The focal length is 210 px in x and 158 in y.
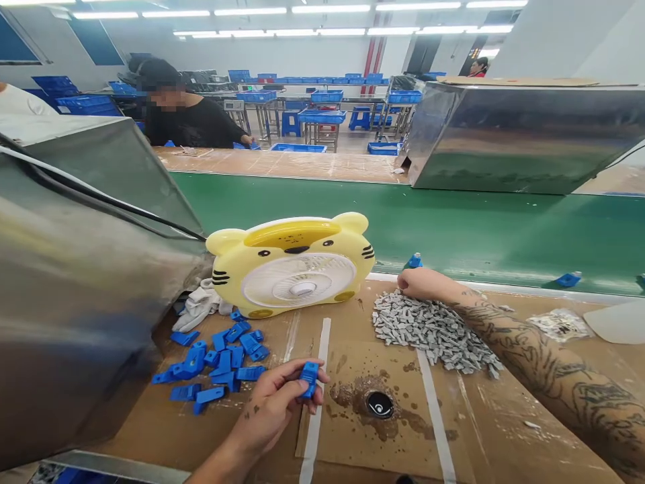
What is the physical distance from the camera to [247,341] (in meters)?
0.360

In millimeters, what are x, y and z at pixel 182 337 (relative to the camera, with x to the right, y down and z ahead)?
(-259, 232, 370)

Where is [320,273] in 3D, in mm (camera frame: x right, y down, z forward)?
(-5, 63, 326)

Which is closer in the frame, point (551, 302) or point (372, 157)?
point (551, 302)

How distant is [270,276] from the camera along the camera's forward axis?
300mm

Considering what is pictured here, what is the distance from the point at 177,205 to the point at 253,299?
0.775 ft

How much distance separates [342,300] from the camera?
1.440ft

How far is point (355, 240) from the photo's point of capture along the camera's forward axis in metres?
0.291

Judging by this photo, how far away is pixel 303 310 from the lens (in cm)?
43.7

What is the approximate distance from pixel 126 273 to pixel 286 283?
21.4 centimetres

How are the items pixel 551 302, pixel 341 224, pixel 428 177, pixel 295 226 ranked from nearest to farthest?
1. pixel 295 226
2. pixel 341 224
3. pixel 551 302
4. pixel 428 177

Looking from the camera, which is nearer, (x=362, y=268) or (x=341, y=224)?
(x=341, y=224)

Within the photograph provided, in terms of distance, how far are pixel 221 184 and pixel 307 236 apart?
100.2 cm

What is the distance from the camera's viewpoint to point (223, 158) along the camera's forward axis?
111.1 centimetres

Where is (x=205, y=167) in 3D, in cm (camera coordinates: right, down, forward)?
(-58.1, -48.6, 99.4)

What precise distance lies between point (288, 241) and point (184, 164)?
114.1cm

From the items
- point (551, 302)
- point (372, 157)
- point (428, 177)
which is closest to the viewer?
point (551, 302)

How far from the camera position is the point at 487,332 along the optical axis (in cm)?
30.8

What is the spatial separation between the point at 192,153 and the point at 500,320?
1477mm

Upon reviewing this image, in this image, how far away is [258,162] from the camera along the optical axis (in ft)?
3.457

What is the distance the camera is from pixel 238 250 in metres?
0.245

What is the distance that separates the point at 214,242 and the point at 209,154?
1218 millimetres

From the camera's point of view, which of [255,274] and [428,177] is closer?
[255,274]
